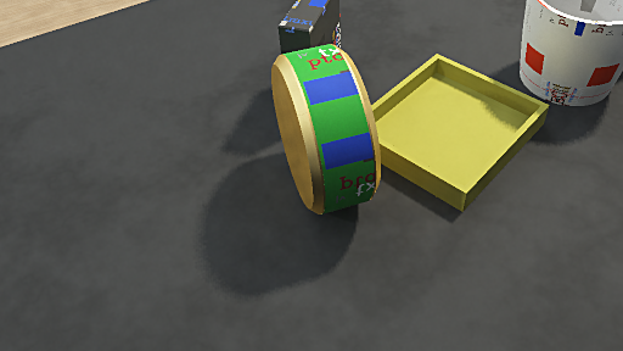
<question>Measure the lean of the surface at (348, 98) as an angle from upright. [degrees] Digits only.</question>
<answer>59</answer>
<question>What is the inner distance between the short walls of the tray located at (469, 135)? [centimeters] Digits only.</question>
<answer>8.7</answer>
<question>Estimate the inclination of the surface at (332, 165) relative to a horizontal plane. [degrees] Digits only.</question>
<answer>70</answer>
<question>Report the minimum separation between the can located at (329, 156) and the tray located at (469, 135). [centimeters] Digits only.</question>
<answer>0.5</answer>
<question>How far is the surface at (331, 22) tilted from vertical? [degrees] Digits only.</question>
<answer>0</answer>
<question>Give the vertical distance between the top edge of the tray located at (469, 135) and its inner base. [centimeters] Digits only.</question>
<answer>1.2</answer>
